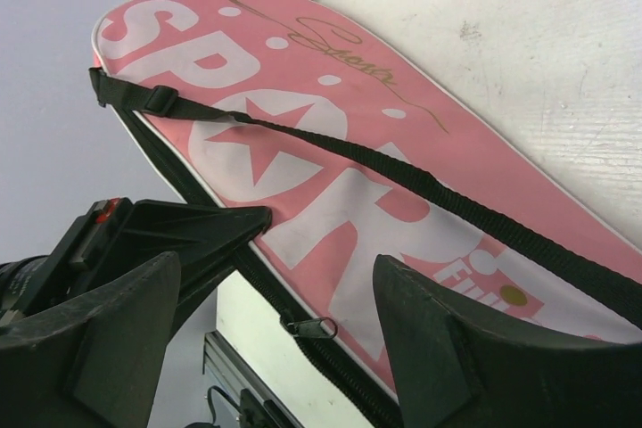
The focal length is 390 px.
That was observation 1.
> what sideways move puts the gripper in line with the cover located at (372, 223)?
Something like 5.3 cm right.
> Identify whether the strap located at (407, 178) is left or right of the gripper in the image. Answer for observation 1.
Right!
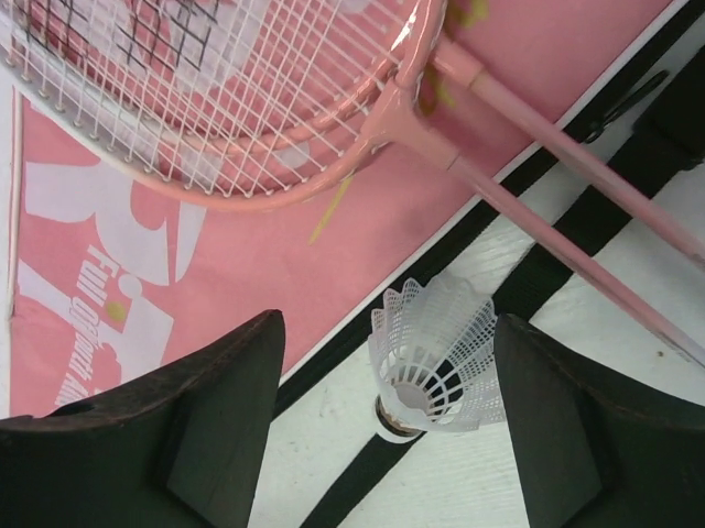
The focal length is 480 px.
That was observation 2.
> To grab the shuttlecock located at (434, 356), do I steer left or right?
The answer is right.
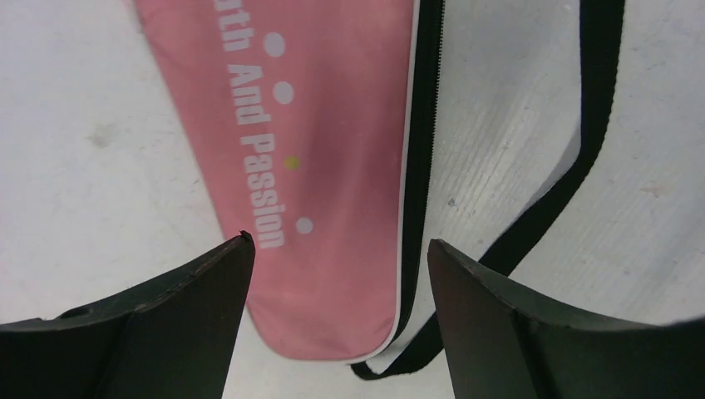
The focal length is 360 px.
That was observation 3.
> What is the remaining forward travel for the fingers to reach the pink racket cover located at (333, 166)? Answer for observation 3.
Around 6.4 cm forward.
